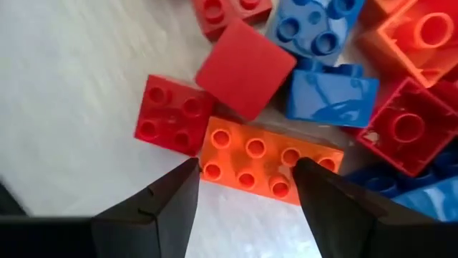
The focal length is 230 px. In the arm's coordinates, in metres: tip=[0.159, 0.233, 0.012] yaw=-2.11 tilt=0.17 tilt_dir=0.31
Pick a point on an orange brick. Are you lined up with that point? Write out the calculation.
Orange brick: pixel (250, 155)
Where the gripper would land: (250, 167)
Error right in the picture ≈ 0.000 m
Error up in the picture ≈ 0.007 m
Picture right, in the arm's axes = (cos(yaw), sin(yaw)) = (cos(-2.11), sin(-2.11)) = (-0.513, -0.858)
Picture up, in the arm's axes = (-sin(yaw), cos(yaw)) = (0.858, -0.513)
Move = error right × picture right + error up × picture up = 0.000 × (-0.513, -0.858) + 0.007 × (0.858, -0.513) = (0.006, -0.004) m
Target = tip + move = (0.159, 0.233) + (0.006, -0.004) = (0.165, 0.229) m
Distance to move = √(0.006² + (-0.004)²) = 0.007 m
Lined up (within 0.02 m)? 0.007 < 0.02, so yes
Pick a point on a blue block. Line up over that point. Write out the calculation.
Blue block: pixel (333, 95)
Where the gripper would land: (250, 167)
Error right in the picture ≈ 0.030 m
Error up in the picture ≈ 0.035 m
Picture right, in the arm's axes = (cos(yaw), sin(yaw)) = (cos(-2.11), sin(-2.11)) = (-0.513, -0.858)
Picture up, in the arm's axes = (-sin(yaw), cos(yaw)) = (0.858, -0.513)
Move = error right × picture right + error up × picture up = 0.030 × (-0.513, -0.858) + 0.035 × (0.858, -0.513) = (0.015, -0.044) m
Target = tip + move = (0.159, 0.233) + (0.015, -0.044) = (0.174, 0.189) m
Distance to move = √(0.015² + (-0.044)²) = 0.046 m
Lined up before the move (within 0.02 m)? 0.046 ≥ 0.02, so no
